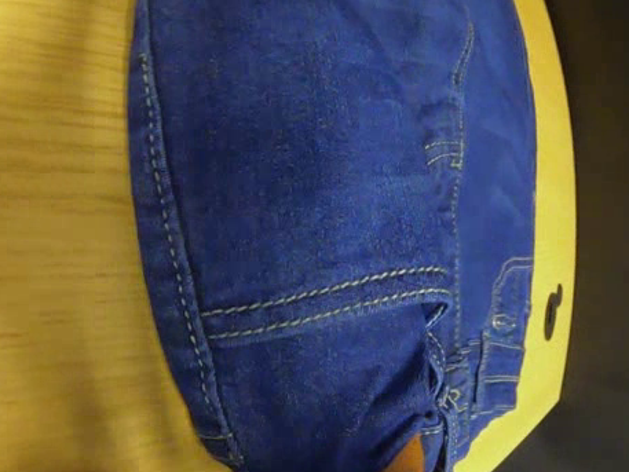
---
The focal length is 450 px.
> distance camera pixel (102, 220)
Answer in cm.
around 9.7 cm
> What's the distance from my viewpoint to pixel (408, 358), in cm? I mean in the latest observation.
around 11.9 cm
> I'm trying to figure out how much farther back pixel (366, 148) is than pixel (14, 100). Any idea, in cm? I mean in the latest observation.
around 3.4 cm
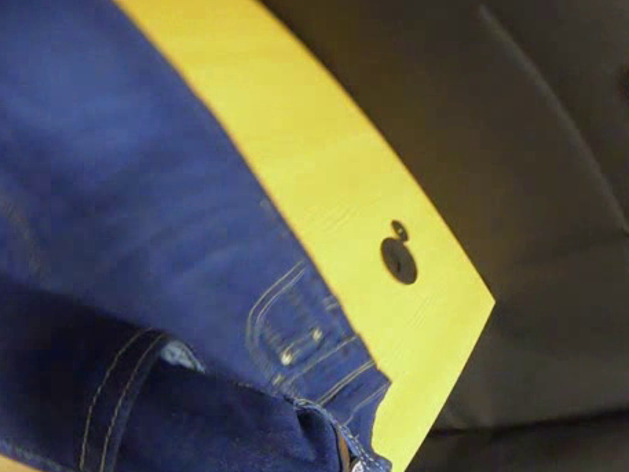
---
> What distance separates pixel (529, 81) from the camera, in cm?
around 39.6 cm
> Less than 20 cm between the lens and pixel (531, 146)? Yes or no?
no
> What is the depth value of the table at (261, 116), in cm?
around 42.6 cm
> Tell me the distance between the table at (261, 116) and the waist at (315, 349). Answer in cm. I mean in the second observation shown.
around 26.3 cm
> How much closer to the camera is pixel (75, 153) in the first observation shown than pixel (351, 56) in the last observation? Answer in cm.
40.7 cm
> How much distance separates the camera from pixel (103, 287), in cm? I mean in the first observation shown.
around 9.6 cm
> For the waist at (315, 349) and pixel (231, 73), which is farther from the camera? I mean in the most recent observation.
pixel (231, 73)
